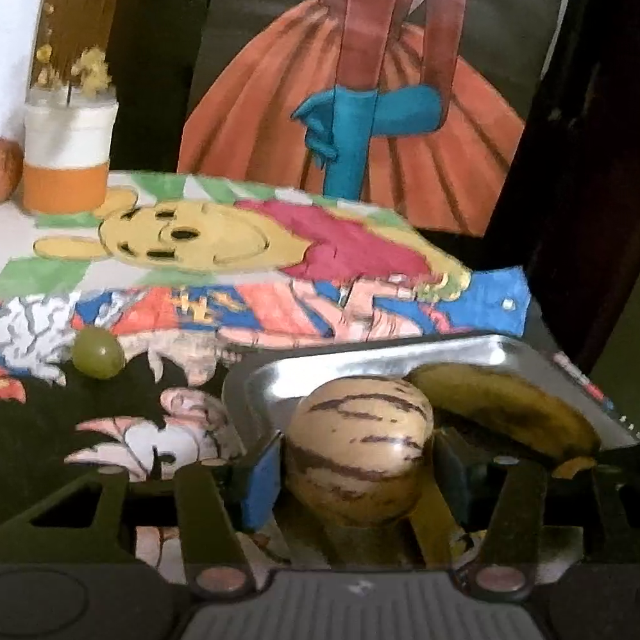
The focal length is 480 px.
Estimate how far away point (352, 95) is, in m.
0.698
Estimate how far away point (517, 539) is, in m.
0.069
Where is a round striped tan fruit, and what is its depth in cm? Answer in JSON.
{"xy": [358, 435], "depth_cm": 13.5}
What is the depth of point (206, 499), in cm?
8.4
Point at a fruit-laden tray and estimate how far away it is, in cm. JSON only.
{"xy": [261, 392], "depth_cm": 21.7}
